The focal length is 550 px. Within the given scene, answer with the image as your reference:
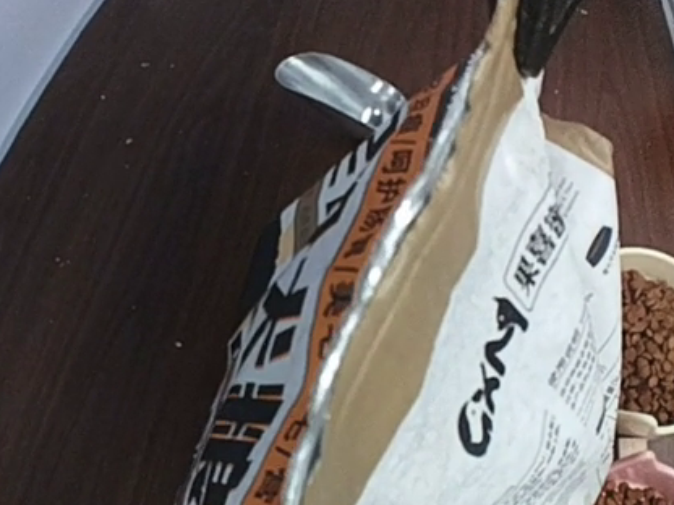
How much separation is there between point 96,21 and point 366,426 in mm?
705

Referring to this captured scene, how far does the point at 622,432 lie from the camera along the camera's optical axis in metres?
0.29

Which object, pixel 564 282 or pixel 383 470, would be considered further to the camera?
pixel 564 282

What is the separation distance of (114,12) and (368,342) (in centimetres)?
69.8

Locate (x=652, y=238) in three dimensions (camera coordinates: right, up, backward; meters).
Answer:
(0.259, 0.017, -0.399)

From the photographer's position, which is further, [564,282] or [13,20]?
[13,20]

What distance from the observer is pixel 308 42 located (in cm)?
54.2

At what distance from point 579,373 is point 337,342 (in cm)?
10.6

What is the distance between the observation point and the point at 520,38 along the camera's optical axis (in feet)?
0.47

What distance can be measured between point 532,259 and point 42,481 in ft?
1.29

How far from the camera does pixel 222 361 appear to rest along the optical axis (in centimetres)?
38.7

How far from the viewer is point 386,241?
3.73 inches

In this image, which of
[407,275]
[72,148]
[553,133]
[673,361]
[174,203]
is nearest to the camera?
[407,275]

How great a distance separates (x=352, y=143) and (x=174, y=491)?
31.6cm

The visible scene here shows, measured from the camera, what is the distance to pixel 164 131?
1.656 ft

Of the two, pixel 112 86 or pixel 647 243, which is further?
pixel 112 86

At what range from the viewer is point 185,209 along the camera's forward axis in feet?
1.50

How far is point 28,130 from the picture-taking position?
540 millimetres

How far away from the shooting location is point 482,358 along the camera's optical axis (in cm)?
12.2

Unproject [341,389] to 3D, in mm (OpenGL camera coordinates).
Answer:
(1, -22, -84)

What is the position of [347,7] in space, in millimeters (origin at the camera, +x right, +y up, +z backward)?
(15, 272, -566)

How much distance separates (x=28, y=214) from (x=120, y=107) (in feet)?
0.48

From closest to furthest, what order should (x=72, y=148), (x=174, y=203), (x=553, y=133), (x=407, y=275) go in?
(x=407, y=275)
(x=553, y=133)
(x=174, y=203)
(x=72, y=148)
